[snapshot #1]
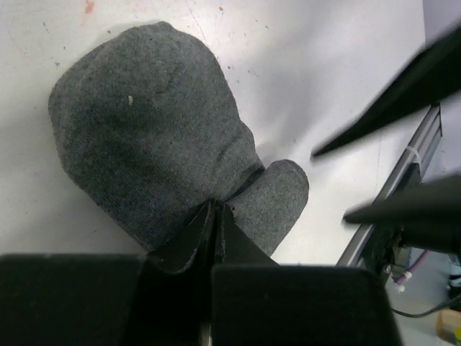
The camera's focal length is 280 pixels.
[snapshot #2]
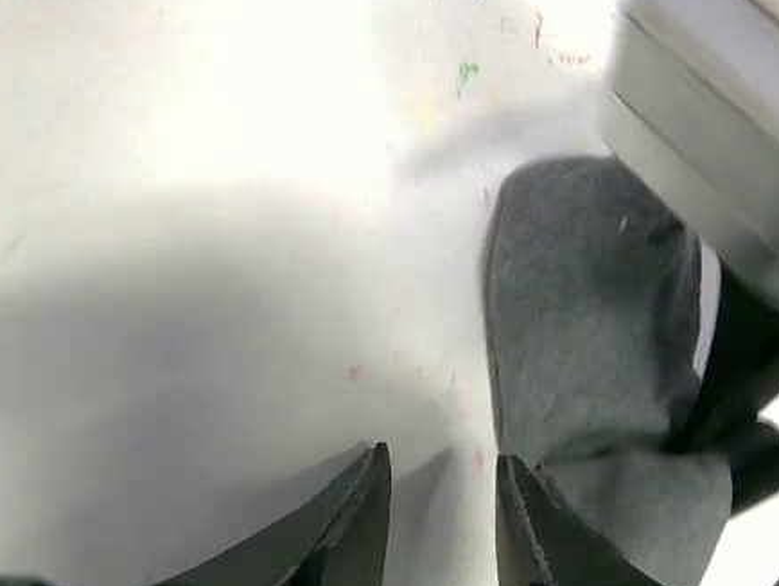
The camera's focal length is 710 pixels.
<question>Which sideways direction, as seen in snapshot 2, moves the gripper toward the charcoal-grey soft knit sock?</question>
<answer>right</answer>
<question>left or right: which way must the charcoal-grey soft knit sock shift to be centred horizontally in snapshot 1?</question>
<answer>right</answer>
